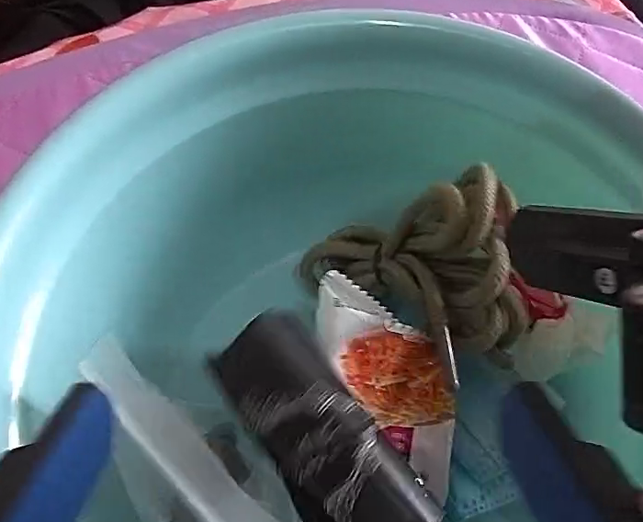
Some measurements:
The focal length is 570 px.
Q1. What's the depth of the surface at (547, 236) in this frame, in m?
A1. 0.118 m

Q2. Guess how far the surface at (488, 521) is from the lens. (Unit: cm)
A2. 20.1 cm

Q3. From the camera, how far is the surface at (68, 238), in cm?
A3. 16.8 cm

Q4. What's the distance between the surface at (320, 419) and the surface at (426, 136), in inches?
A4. 4.7 in

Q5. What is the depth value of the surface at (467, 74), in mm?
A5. 200 mm

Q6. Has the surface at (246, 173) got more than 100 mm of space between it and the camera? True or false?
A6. true

